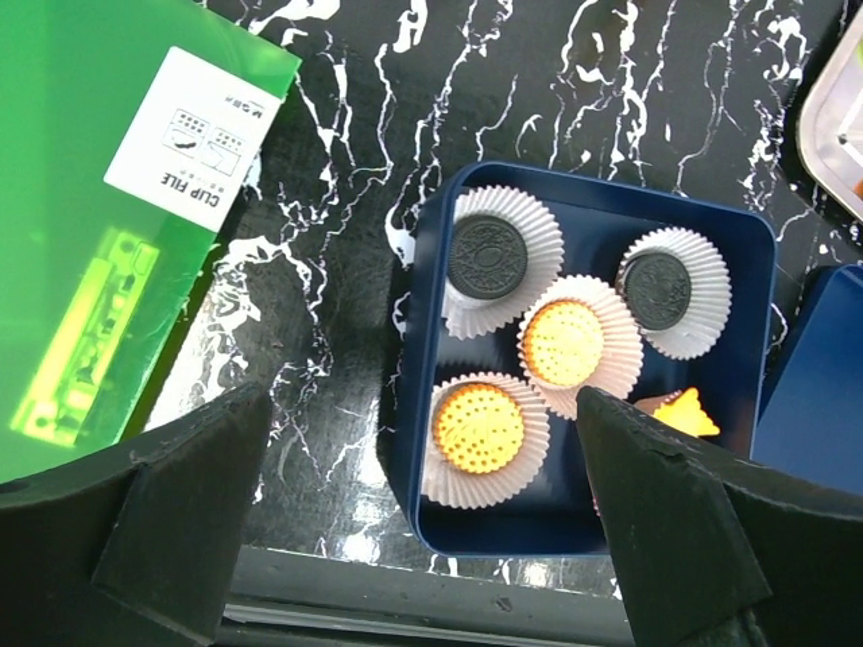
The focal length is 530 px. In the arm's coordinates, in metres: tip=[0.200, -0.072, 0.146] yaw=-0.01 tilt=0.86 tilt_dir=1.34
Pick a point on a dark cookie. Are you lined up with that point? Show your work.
Dark cookie: pixel (490, 250)
Where the gripper would land if it went straight down: (366, 355)
Error right in the image ≈ 0.064 m
Error up in the image ≈ 0.058 m
Image right, in the arm's axes = (cos(yaw), sin(yaw)) = (cos(-0.01), sin(-0.01)) = (1.000, -0.010)
Image up, in the arm's axes = (-sin(yaw), cos(yaw)) = (0.010, 1.000)
Move = error right · image right + error up · image up = 0.064 · (1.000, -0.010) + 0.058 · (0.010, 1.000) = (0.065, 0.057) m
Target = tip + move = (0.200, -0.072) + (0.065, 0.057) = (0.265, -0.015) m
Distance to move = √(0.065² + 0.057²) = 0.086 m
Lined up (within 0.02 m)? 0.086 ≥ 0.02, so no
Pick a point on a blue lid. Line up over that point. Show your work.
Blue lid: pixel (811, 425)
Where the gripper would land if it went straight down: (366, 355)
Error right in the image ≈ 0.309 m
Error up in the image ≈ -0.052 m
Image right, in the arm's axes = (cos(yaw), sin(yaw)) = (cos(-0.01), sin(-0.01)) = (1.000, -0.010)
Image up, in the arm's axes = (-sin(yaw), cos(yaw)) = (0.010, 1.000)
Move = error right · image right + error up · image up = 0.309 · (1.000, -0.010) + (-0.052) · (0.010, 1.000) = (0.308, -0.055) m
Target = tip + move = (0.200, -0.072) + (0.308, -0.055) = (0.508, -0.127) m
Distance to move = √(0.308² + (-0.055)²) = 0.313 m
Lined up before the move (within 0.02 m)? 0.313 ≥ 0.02, so no
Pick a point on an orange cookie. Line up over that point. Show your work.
Orange cookie: pixel (478, 423)
Where the gripper would land if it went straight down: (366, 355)
Error right in the image ≈ 0.058 m
Error up in the image ≈ -0.035 m
Image right, in the arm's axes = (cos(yaw), sin(yaw)) = (cos(-0.01), sin(-0.01)) = (1.000, -0.010)
Image up, in the arm's axes = (-sin(yaw), cos(yaw)) = (0.010, 1.000)
Move = error right · image right + error up · image up = 0.058 · (1.000, -0.010) + (-0.035) · (0.010, 1.000) = (0.058, -0.036) m
Target = tip + move = (0.200, -0.072) + (0.058, -0.036) = (0.258, -0.108) m
Distance to move = √(0.058² + (-0.036)²) = 0.068 m
Lined up before the move (within 0.02 m)? 0.068 ≥ 0.02, so no
